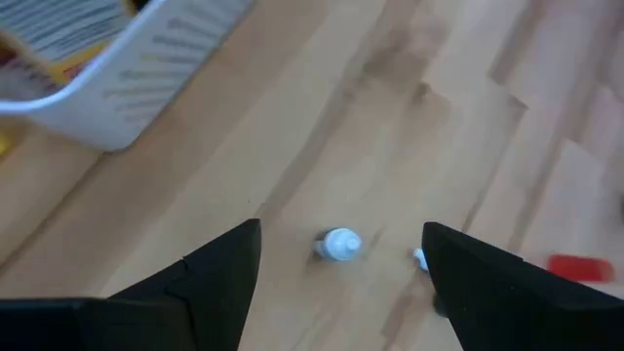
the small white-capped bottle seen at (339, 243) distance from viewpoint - 6.5 in
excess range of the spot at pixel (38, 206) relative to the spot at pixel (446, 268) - 3.2 in
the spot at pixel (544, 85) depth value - 10.6 in
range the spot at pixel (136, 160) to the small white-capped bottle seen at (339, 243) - 5.1 in
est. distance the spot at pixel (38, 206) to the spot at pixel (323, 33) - 8.3 in
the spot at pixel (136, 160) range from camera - 7.4 in
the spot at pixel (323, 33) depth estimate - 9.2 in
